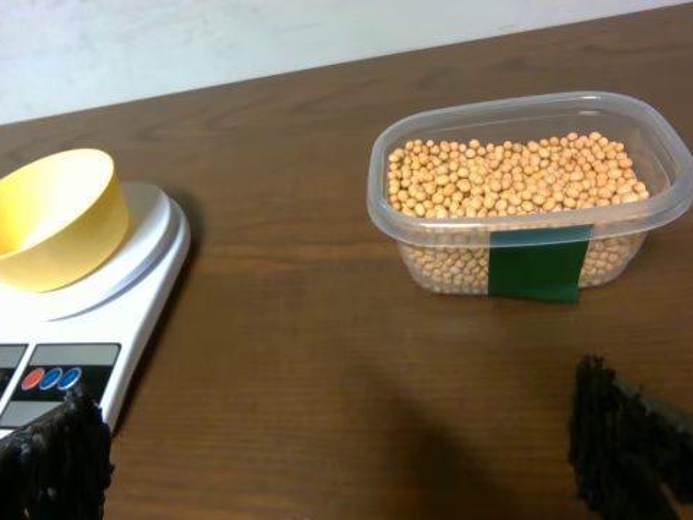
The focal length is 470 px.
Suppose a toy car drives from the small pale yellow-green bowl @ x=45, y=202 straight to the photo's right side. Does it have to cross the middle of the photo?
yes

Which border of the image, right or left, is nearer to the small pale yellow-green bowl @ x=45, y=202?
left

